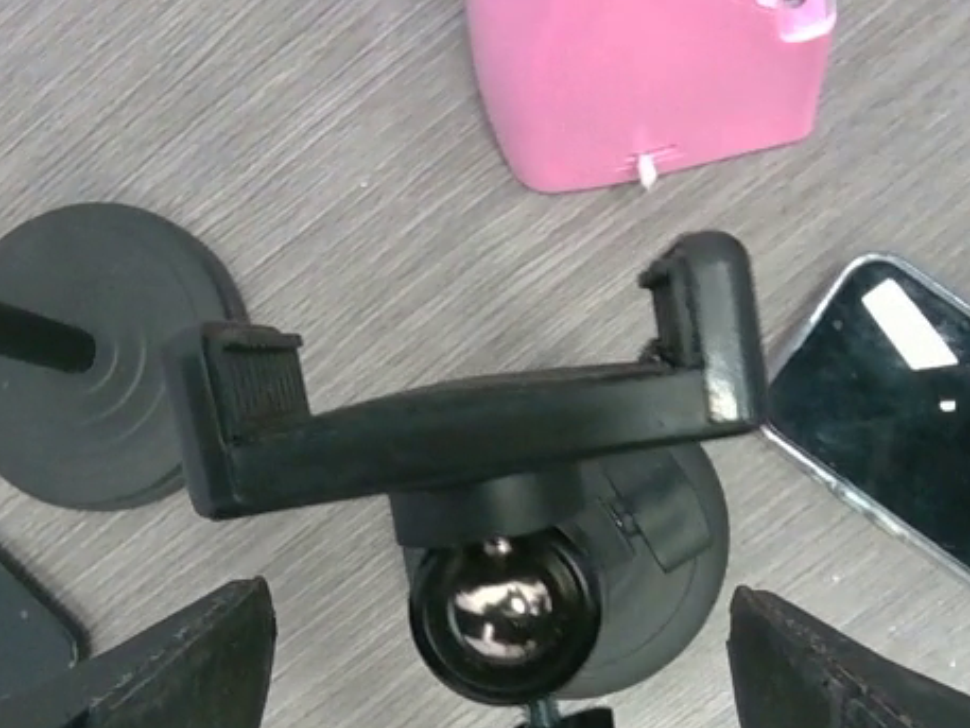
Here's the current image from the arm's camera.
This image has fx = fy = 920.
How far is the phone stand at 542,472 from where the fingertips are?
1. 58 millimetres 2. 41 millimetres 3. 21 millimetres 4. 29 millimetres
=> 2
